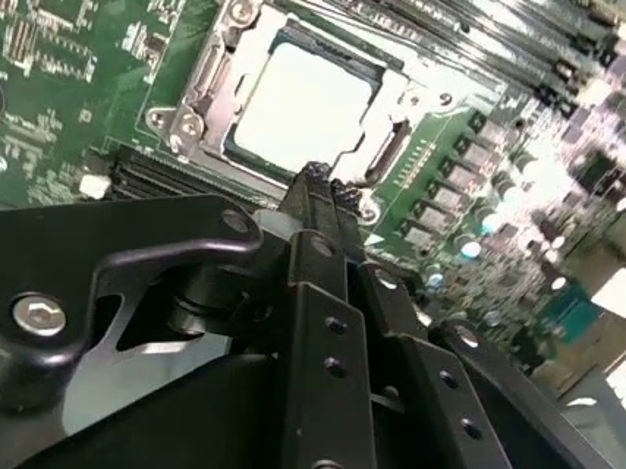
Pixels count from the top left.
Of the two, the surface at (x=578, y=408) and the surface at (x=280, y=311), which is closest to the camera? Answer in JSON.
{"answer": "surface at (x=280, y=311)"}
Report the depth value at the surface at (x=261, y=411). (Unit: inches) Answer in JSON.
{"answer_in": 3.0}
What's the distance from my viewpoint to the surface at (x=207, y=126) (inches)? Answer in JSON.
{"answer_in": 8.5}
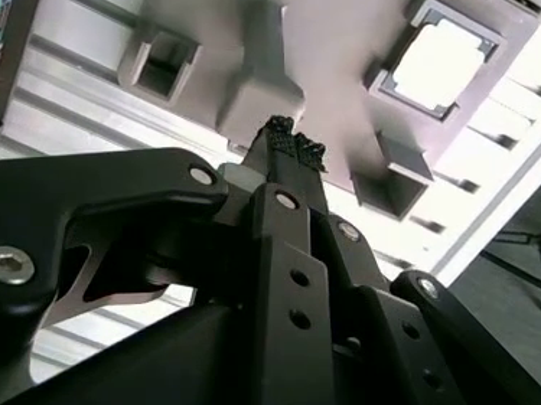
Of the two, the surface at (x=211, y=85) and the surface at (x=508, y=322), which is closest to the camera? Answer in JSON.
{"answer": "surface at (x=211, y=85)"}
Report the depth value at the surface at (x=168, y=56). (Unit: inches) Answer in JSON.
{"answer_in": 13.6}
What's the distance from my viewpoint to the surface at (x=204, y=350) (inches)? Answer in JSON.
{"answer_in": 3.1}
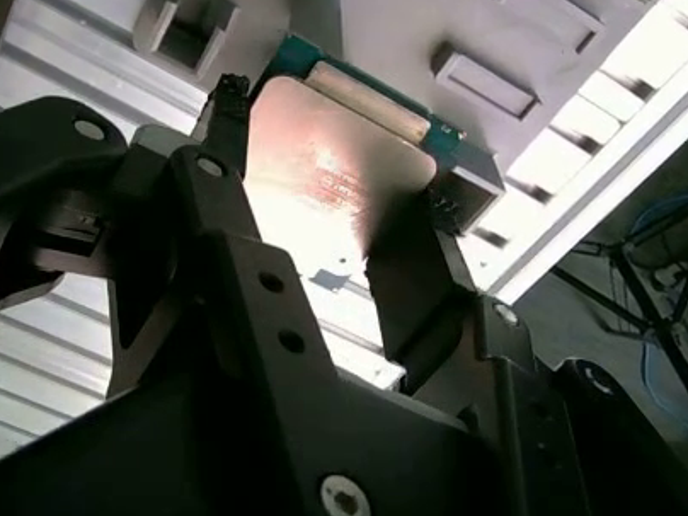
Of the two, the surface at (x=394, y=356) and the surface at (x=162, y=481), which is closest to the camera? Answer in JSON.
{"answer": "surface at (x=162, y=481)"}
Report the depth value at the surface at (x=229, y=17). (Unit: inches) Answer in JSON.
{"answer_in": 12.4}
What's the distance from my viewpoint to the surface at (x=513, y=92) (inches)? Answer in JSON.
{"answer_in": 14.1}
